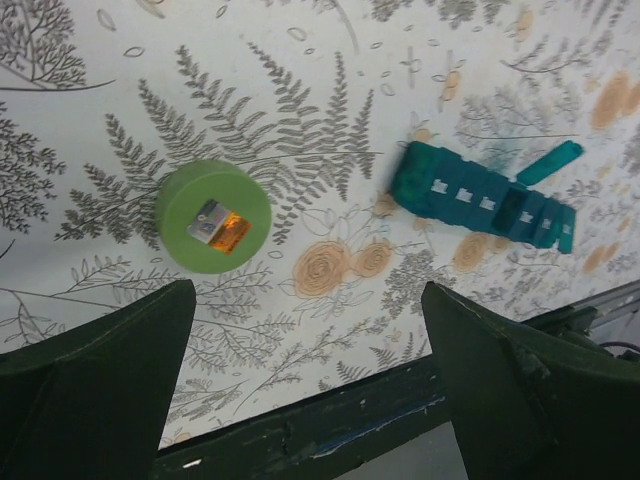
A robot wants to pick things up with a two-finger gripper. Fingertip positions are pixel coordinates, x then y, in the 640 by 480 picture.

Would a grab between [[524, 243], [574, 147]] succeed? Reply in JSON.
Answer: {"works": false, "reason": "off_balance"}

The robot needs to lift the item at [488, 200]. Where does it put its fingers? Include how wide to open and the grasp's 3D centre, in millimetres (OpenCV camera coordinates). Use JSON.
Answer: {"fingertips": [[475, 237], [537, 121]], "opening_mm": 90, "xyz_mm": [139, -44, 280]}

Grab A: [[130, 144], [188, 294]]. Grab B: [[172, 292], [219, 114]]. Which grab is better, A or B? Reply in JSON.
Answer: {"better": "B", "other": "slips"}

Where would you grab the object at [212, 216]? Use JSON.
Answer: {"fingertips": [[146, 261], [272, 168]]}

